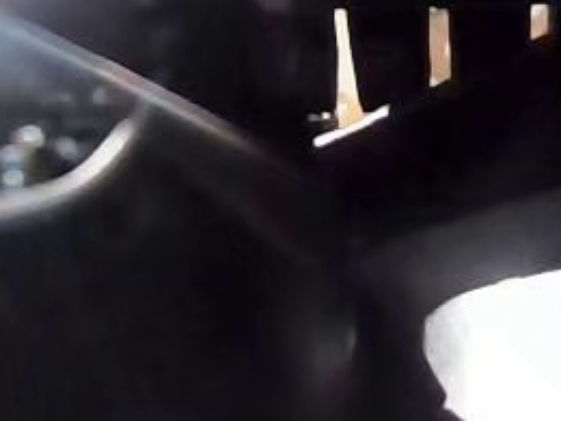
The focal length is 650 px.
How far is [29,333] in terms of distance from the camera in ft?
0.215

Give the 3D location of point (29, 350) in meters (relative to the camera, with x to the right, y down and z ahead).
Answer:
(-0.023, 0.013, 0.068)

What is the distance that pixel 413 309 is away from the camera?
8.1 cm

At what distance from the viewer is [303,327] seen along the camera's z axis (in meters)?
0.067

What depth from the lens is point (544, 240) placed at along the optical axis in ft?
0.267

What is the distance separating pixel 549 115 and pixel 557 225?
18 millimetres

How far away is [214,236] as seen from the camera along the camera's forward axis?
0.192 ft

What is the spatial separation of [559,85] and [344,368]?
3.9cm

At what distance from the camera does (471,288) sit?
8.2 cm

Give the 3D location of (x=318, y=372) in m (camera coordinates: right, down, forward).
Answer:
(0.004, 0.017, 0.072)

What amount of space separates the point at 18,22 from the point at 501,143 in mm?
49

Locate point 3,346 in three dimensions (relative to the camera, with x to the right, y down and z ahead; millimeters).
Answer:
(-26, 12, 69)

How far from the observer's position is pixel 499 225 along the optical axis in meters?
0.076

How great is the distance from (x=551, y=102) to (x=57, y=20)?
0.051 metres

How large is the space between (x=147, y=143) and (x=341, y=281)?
28 mm

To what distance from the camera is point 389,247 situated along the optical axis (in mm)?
74

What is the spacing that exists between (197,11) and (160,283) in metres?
0.024

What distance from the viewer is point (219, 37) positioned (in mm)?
61
